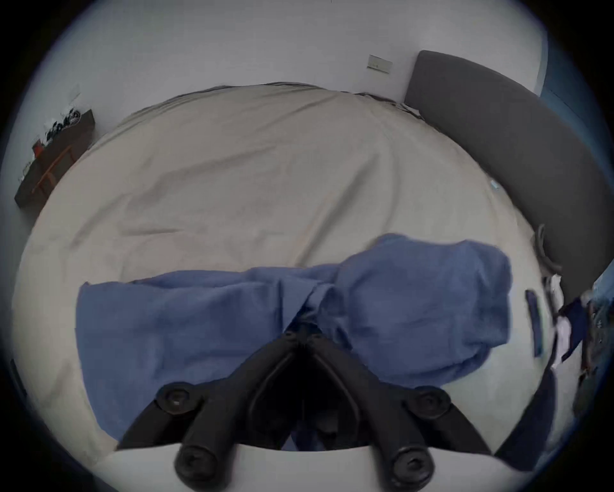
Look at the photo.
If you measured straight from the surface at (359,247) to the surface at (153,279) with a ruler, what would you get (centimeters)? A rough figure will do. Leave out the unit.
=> 20
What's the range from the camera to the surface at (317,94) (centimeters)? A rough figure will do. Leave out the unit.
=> 64
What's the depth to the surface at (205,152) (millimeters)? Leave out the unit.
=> 250
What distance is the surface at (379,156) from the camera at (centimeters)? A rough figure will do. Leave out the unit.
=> 30
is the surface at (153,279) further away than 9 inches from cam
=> No.
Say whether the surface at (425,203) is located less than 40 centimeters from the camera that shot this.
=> Yes.
